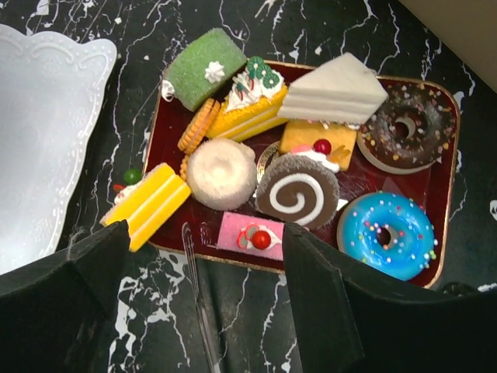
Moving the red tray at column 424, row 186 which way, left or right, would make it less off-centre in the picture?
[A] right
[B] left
B
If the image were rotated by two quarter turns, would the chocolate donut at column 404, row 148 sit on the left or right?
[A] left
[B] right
A
